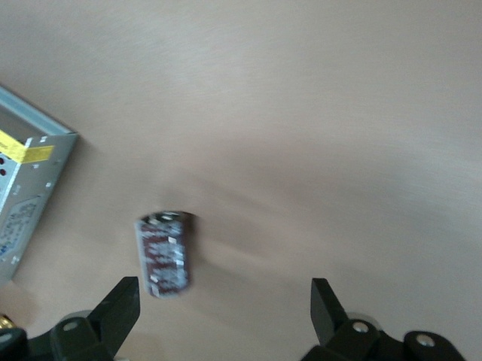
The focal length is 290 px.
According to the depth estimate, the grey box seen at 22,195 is 17 cm from the camera.
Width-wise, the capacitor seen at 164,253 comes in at 3 cm.
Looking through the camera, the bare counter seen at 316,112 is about 17 cm away.
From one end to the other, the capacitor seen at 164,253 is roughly 5 cm.
